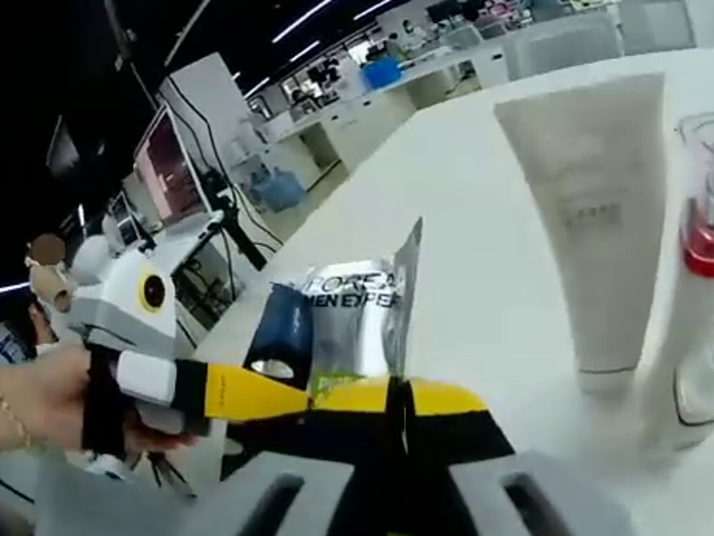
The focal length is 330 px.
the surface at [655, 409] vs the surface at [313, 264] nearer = surface at [655, 409]
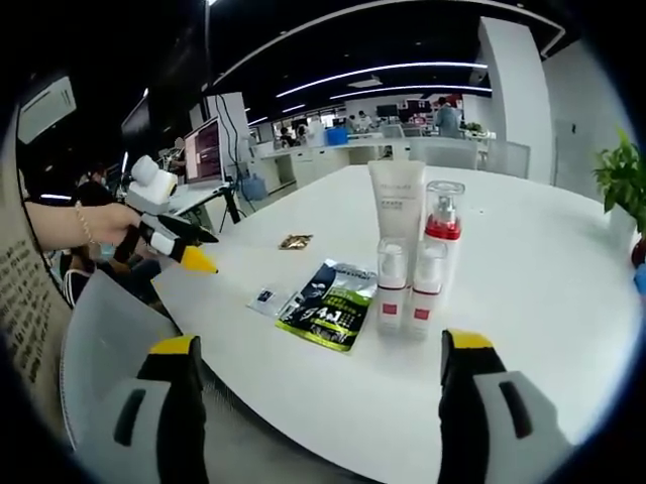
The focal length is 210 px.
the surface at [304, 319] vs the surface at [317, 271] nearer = surface at [304, 319]
